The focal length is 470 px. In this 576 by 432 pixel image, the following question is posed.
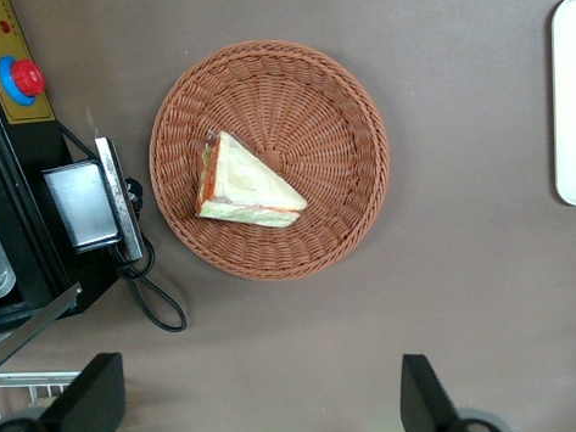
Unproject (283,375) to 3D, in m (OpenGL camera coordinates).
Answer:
(-0.007, -0.238, -0.709)

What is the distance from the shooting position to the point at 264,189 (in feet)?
1.825

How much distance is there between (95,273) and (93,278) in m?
0.010

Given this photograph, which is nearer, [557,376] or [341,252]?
[341,252]

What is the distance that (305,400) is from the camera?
718 mm

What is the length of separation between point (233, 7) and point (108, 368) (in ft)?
1.763

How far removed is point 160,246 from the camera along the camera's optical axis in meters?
0.667

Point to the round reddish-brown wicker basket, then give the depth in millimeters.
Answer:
(329, 118), 592 millimeters

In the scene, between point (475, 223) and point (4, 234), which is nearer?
point (4, 234)

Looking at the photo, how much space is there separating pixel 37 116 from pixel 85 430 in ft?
1.791

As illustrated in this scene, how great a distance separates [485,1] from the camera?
1.847 feet

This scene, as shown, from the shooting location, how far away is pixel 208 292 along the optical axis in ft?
2.234

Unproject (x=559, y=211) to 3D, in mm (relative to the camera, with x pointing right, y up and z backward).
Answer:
(366, 7, -623)

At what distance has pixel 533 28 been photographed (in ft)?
1.860

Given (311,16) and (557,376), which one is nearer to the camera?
(311,16)

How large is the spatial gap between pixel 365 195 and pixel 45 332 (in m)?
0.515

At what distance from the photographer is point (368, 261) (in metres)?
0.656

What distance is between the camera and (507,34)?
571 mm
